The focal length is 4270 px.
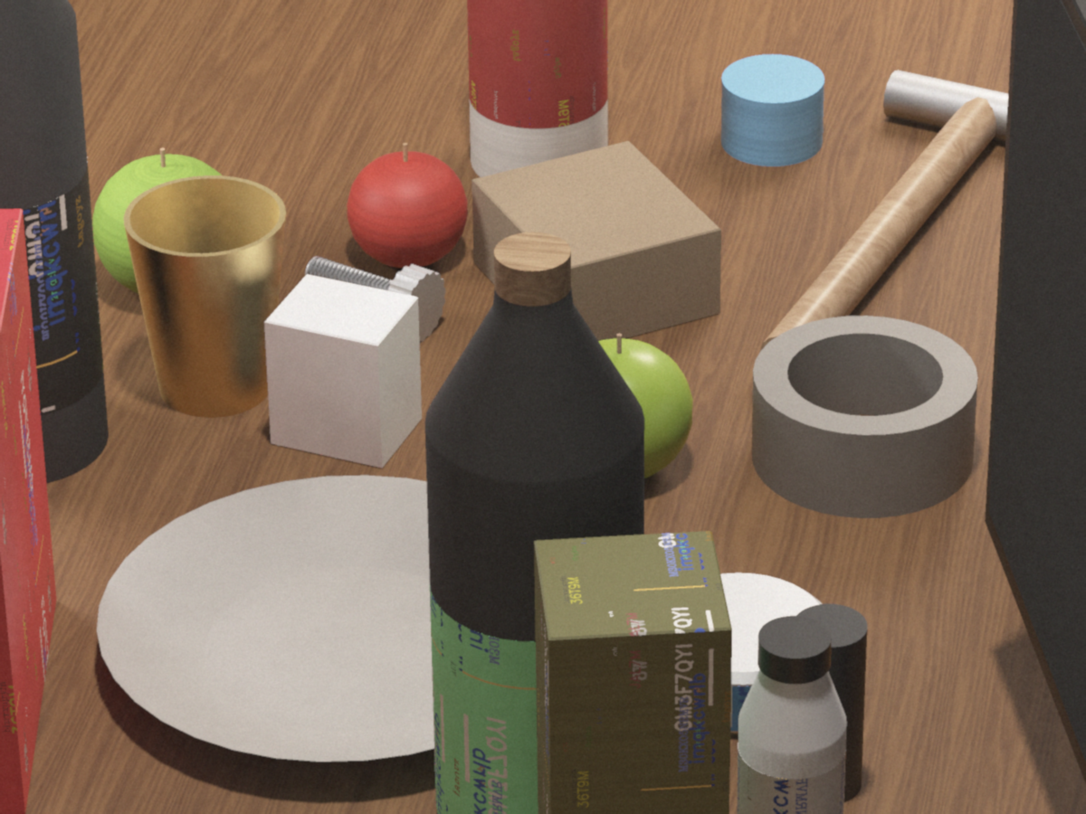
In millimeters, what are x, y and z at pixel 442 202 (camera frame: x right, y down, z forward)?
(-52, -107, 2234)

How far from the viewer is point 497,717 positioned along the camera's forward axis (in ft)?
5.702

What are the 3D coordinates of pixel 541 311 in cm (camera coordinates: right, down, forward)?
(-0.1, -3.7, 166.4)

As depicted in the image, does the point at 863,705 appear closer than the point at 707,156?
Yes

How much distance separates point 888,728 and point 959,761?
3.9 cm

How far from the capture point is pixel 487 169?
2.339m

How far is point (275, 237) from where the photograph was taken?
210.0 centimetres

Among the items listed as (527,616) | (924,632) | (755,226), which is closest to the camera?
(527,616)

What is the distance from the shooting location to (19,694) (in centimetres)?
185.7

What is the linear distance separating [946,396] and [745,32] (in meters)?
0.482

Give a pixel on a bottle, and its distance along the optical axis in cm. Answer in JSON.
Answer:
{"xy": [507, 488], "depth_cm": 167.6}

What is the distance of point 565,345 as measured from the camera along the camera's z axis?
65.81 inches

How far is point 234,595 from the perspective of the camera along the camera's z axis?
2.004 metres

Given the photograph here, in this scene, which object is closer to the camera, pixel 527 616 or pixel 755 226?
pixel 527 616

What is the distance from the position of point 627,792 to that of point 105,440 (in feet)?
1.858

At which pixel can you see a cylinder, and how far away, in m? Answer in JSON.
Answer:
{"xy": [772, 109], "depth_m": 2.335}

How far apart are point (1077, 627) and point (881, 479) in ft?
1.015

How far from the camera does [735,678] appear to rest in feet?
6.226

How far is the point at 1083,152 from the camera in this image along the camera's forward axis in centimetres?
167.5
